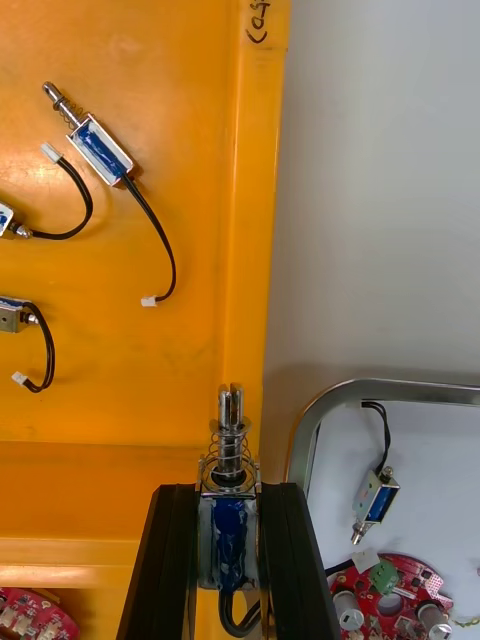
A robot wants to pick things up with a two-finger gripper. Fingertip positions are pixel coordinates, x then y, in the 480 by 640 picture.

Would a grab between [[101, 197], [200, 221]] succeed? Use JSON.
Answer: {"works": false, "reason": "blocked"}

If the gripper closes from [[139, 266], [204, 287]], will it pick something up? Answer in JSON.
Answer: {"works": true}

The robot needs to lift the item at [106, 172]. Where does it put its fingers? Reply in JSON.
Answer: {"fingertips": [[121, 248], [181, 168]]}

